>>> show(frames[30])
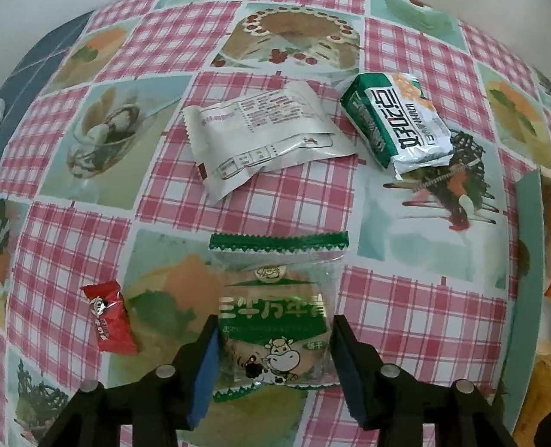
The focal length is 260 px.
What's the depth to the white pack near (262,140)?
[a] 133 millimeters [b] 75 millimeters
a
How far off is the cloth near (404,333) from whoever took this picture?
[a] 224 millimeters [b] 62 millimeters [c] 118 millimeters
c
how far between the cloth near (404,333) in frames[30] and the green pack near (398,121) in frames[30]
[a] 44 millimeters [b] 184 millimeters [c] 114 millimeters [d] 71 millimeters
c
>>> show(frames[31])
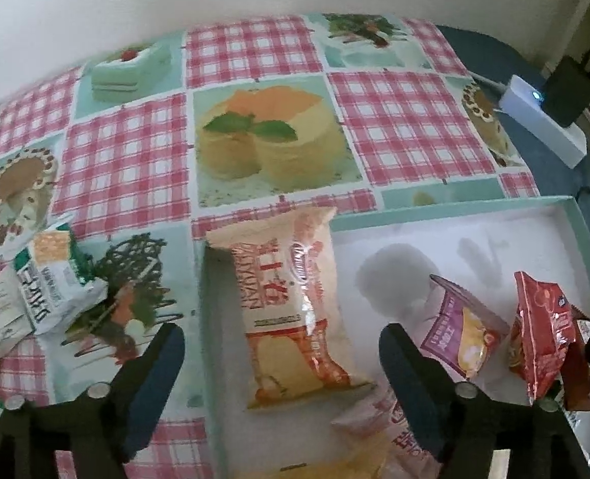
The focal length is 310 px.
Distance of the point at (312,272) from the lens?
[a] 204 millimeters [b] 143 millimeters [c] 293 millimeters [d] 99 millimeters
b
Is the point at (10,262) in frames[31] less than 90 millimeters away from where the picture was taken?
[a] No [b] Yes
a
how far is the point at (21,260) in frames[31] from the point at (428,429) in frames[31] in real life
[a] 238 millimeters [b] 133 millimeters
a
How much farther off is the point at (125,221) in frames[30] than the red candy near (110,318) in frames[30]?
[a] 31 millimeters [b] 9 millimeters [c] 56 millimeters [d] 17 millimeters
a
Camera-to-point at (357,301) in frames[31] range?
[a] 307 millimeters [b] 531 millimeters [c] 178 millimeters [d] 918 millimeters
c
